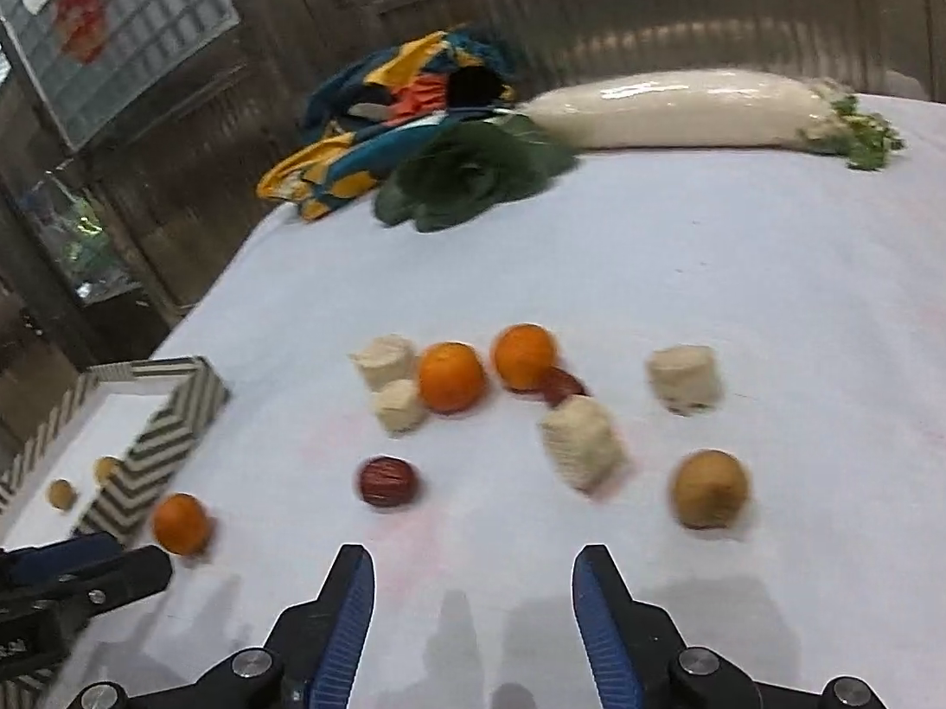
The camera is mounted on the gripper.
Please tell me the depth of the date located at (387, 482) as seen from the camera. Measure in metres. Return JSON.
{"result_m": 0.223}
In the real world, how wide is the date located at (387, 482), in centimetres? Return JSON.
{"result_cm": 2.9}
